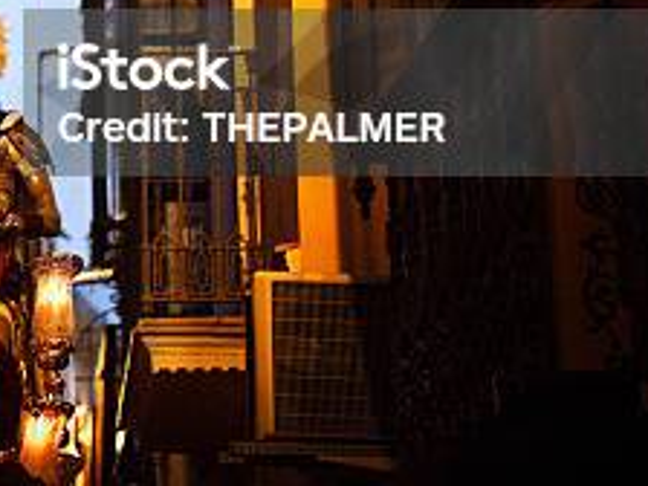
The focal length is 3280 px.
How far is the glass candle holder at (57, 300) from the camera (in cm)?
1278.1
